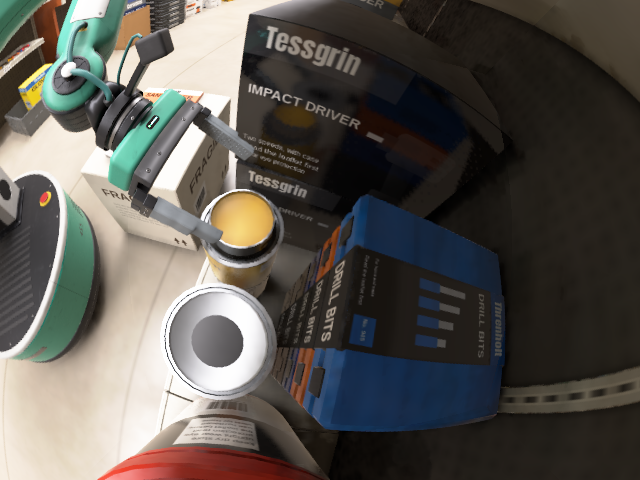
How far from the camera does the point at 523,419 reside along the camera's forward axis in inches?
5.44

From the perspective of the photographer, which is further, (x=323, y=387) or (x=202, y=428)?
(x=202, y=428)

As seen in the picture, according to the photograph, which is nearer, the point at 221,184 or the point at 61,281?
the point at 61,281

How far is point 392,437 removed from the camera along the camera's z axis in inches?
12.30

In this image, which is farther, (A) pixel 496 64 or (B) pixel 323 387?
(A) pixel 496 64

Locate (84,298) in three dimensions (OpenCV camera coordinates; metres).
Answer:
(-0.658, 0.163, 0.445)

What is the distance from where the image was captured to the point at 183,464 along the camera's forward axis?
0.344ft

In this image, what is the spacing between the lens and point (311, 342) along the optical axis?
0.22 meters

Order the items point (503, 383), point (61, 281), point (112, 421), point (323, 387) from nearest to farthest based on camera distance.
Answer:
point (323, 387) < point (503, 383) < point (61, 281) < point (112, 421)

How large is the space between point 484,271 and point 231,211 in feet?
1.07

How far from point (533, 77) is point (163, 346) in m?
0.66

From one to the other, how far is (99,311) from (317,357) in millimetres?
790

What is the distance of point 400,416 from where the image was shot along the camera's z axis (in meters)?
0.14

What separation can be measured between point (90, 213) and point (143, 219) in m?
0.38

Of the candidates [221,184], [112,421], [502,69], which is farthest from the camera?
[221,184]

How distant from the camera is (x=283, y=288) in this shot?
1.936ft

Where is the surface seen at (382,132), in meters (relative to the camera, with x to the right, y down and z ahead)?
(0.083, -0.142, 0.295)

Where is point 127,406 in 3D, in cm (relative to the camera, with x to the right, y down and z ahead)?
(-57.4, 49.6, 44.6)

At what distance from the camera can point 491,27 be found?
1.043 ft

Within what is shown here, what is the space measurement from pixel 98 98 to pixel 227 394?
34.1 cm

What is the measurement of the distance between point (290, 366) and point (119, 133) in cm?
30.7

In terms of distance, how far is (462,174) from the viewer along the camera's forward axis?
0.32 m

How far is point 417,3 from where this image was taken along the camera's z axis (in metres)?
0.99
